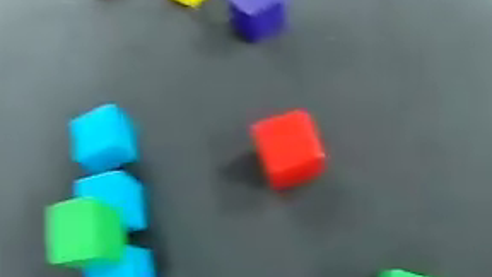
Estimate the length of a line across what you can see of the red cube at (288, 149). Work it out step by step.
Physical size ≈ 3.3 cm
Edge pixels: (259, 159), (318, 139)
Apparent size = sqrt((318 - 259)^2 + (159 - 139)^2) = 62 px
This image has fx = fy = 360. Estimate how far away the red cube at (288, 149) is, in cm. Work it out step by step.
Distance from the camera = focal length * physical size / apparent size = 360 * 3.3 / 62 = 19.2 cm
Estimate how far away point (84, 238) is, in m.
0.15
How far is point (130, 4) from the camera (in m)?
0.27
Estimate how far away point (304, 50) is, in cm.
24.6
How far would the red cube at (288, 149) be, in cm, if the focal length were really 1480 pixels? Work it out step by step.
Distance from the camera = focal length * physical size / apparent size = 1480 * 3.3 / 62 = 78.8 cm
